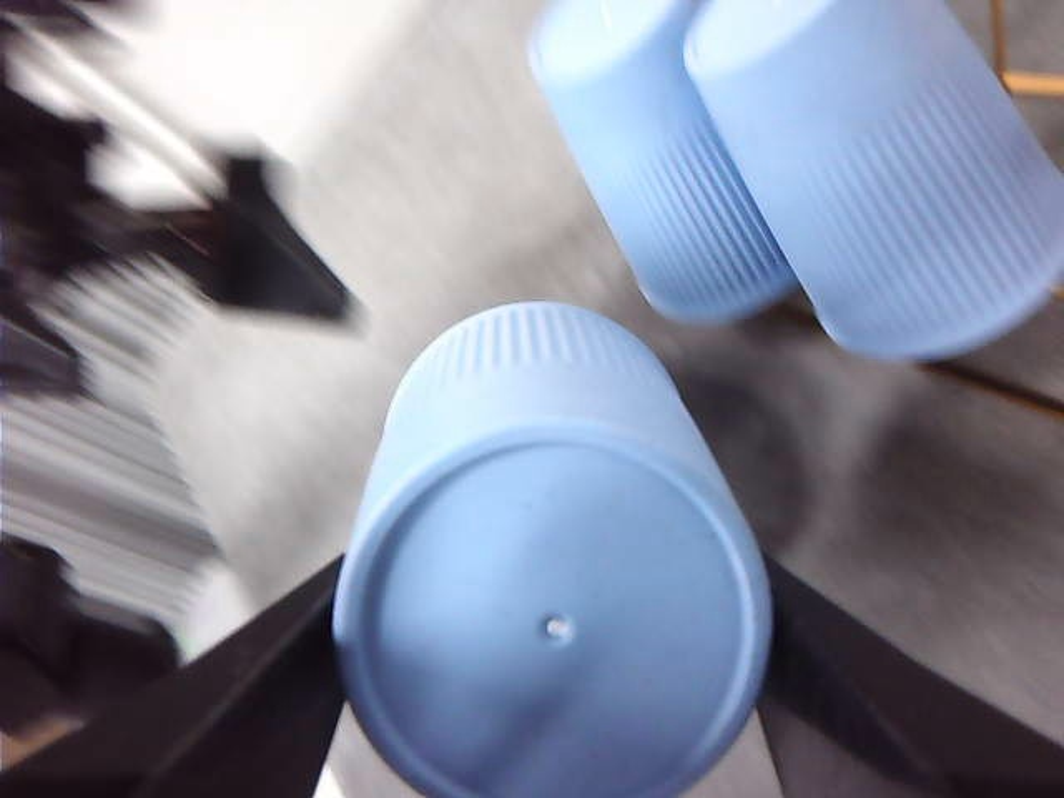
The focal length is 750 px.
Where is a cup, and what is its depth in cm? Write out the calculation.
Position in the image: (552, 622)
Endpoints: (349, 550), (757, 550)
Size in the image = 757 - 349 = 408 px
Real size ~ 4.7 cm
Distance = focal length * real size / size in the image = 750 * 4.7 / 408 = 8.6 cm
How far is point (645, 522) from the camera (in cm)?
8.6
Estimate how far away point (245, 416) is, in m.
0.62
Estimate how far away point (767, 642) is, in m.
0.09
